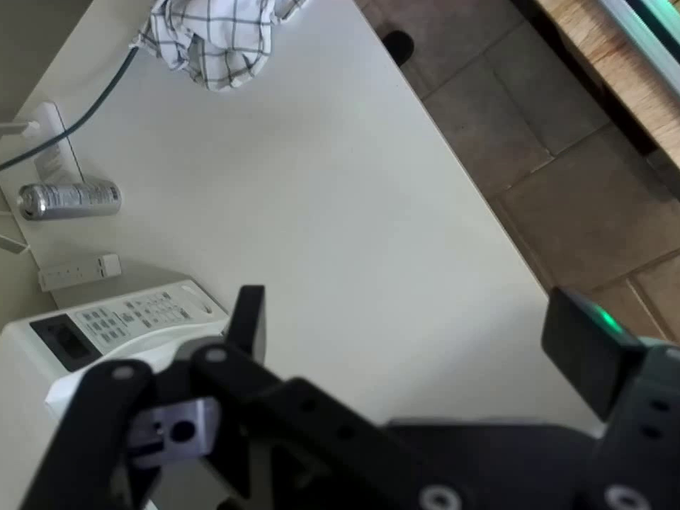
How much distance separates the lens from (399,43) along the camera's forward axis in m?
1.310

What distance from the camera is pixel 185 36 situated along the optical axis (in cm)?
71.2

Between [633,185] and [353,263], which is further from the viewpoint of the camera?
[633,185]

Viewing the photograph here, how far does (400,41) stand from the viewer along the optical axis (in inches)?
51.66

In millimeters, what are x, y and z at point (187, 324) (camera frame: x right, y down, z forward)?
(-217, 98, 723)

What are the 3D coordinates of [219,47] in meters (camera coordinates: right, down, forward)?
(-0.166, -0.287, 0.706)

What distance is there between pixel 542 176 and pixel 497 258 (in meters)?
0.719

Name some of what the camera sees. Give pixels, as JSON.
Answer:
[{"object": "cable", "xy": [92, 105]}]

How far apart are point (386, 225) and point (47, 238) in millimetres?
743

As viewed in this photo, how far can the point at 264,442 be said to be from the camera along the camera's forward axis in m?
0.093

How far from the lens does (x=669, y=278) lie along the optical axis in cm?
115.9

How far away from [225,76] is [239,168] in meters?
0.131

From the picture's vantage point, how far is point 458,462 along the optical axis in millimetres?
89

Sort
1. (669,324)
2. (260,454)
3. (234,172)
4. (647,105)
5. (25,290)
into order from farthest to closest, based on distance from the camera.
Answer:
(669,324)
(25,290)
(234,172)
(647,105)
(260,454)

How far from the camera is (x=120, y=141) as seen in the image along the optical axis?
2.876ft

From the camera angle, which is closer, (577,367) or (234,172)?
(577,367)

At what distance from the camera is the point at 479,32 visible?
4.119 ft

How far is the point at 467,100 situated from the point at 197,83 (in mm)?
750
